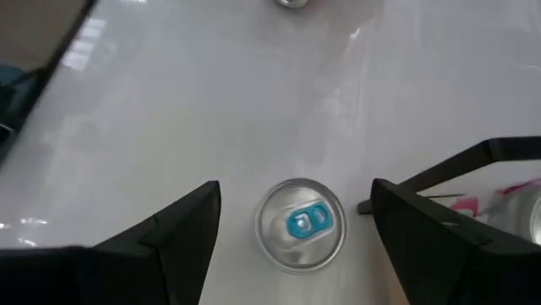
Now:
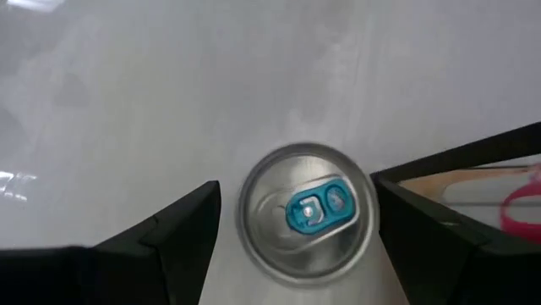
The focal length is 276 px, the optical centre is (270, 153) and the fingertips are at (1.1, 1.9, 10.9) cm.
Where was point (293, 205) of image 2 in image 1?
[291, 218]
